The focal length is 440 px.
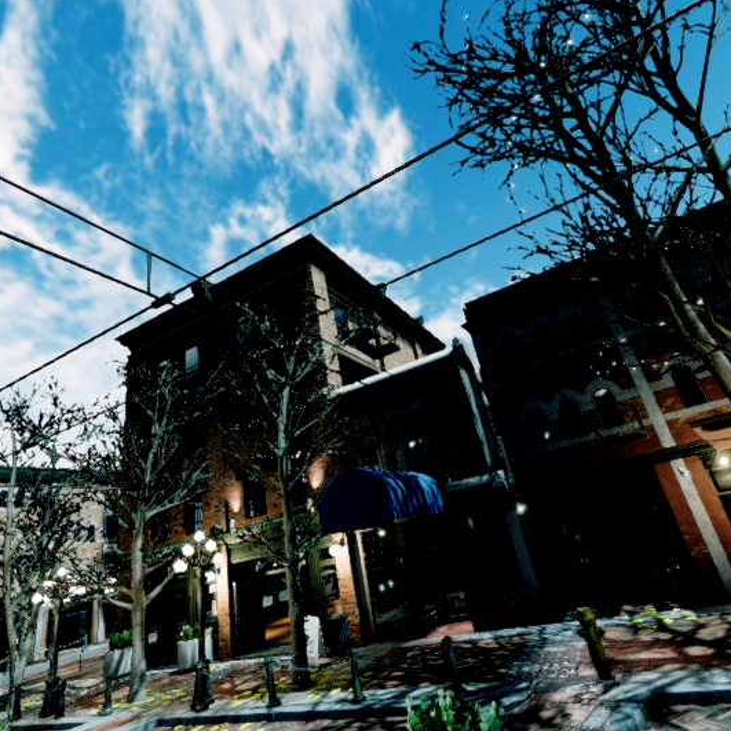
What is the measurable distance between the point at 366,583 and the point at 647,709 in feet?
28.6

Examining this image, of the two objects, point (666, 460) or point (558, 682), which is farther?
point (666, 460)

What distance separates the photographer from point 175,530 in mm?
17691

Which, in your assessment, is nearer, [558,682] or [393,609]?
[558,682]

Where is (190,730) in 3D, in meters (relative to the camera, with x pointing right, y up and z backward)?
(-3.53, -7.41, -9.41)

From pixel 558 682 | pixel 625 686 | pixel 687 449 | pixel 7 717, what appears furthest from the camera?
pixel 7 717

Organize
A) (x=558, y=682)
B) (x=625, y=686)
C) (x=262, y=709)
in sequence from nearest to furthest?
(x=625, y=686) < (x=558, y=682) < (x=262, y=709)

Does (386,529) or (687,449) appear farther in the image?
(386,529)

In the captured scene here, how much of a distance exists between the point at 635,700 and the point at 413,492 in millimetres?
5509

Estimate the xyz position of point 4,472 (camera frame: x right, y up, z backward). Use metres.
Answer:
(-24.29, -7.22, -31.10)

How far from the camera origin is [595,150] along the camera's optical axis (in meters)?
8.27

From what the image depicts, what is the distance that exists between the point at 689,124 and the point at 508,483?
31.7 ft

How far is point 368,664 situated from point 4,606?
12701mm

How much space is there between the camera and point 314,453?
1168 centimetres

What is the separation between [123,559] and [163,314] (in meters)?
10.3

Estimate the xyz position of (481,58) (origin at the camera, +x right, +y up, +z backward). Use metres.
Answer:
(2.99, 7.90, -10.92)

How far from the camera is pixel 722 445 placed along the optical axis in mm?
9549

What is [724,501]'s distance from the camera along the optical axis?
423 inches

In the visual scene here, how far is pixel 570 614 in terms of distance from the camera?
1134cm

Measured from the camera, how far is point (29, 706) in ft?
47.8

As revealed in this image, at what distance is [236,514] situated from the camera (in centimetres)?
1643

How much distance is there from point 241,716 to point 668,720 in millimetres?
7655

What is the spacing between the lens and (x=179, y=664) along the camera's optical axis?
48.1 ft
